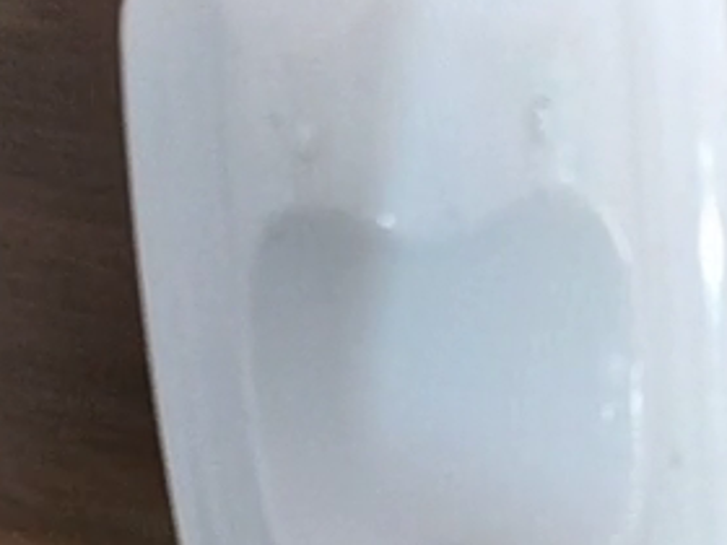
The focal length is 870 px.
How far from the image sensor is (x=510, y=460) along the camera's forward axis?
6.8cm

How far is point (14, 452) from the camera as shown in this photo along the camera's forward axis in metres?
0.123

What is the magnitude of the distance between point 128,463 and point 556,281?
0.256ft

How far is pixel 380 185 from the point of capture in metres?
0.068

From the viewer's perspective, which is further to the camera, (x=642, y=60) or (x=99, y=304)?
(x=99, y=304)

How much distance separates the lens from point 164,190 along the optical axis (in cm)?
7.0

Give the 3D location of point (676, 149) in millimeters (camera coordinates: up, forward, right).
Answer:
(10, 67, 25)

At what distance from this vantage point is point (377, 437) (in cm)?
6.9

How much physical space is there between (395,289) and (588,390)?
17 millimetres

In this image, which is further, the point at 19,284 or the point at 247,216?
the point at 19,284

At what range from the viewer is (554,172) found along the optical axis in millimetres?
67

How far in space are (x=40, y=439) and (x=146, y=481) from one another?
0.017 metres

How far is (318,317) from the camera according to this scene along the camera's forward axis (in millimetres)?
69

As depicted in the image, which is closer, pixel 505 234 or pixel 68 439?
pixel 505 234

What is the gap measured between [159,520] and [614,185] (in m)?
0.087

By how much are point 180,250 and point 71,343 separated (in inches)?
2.20

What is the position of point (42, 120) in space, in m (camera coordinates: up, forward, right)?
(0.021, 0.113, -0.044)

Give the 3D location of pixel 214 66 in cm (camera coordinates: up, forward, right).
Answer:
(1.7, 6.8, -1.2)

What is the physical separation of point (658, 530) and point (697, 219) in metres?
0.026

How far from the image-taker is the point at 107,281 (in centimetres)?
11.6

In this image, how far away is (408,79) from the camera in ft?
0.219
